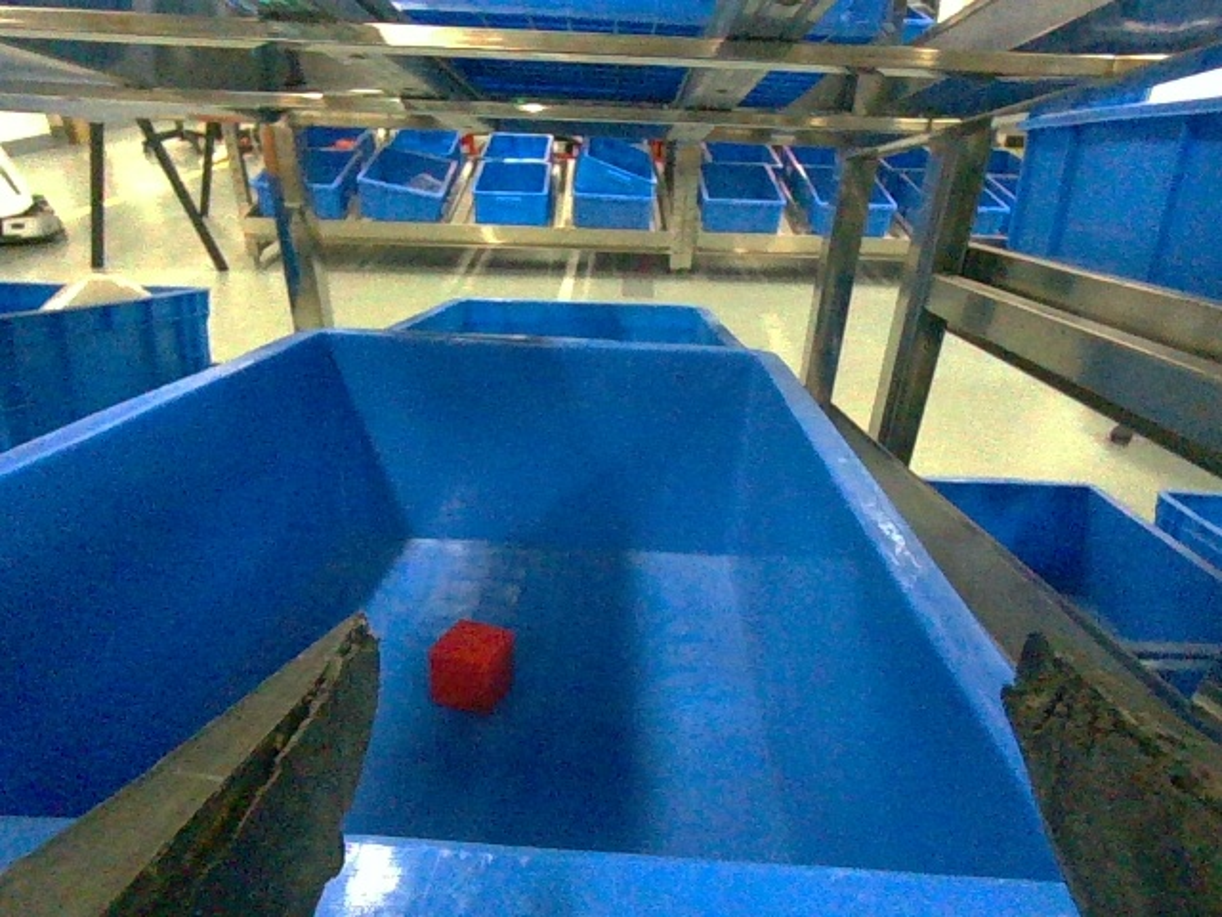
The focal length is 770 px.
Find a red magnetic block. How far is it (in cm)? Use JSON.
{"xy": [472, 654], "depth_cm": 41.8}
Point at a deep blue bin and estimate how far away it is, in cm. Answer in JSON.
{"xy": [69, 362], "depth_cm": 73.6}
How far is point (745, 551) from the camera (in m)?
0.544
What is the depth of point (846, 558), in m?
0.296
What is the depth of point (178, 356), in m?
0.923
